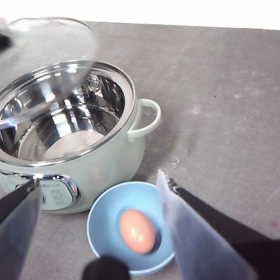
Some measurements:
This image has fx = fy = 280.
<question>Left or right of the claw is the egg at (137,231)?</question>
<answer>right</answer>
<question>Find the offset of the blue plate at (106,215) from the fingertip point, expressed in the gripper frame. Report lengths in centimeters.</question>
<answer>0.7 cm right / 17.8 cm down / 20.4 cm forward</answer>
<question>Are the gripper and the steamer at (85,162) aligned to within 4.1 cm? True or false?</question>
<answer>false</answer>
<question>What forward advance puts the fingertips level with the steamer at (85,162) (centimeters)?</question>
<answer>approximately 19.5 cm</answer>
